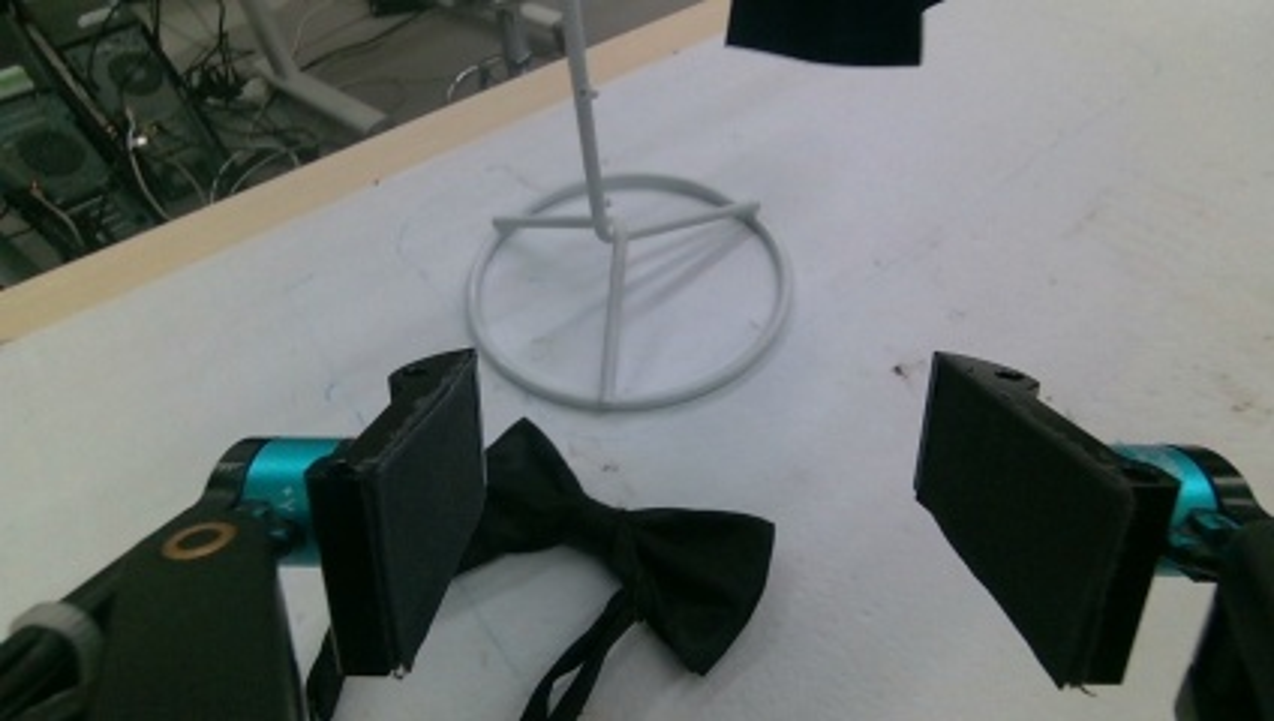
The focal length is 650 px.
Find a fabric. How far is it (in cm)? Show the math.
Location: (821, 31)
Endpoints: (728, 33), (920, 33)
Size in the image = 920 − 728 = 192 px
Actual size ≈ 4.6 cm
Depth = focal length × actual size / size in the image = 650 × 4.6 / 192 = 15.6 cm
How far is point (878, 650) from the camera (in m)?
0.185
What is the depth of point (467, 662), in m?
0.189
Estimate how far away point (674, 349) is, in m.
0.257
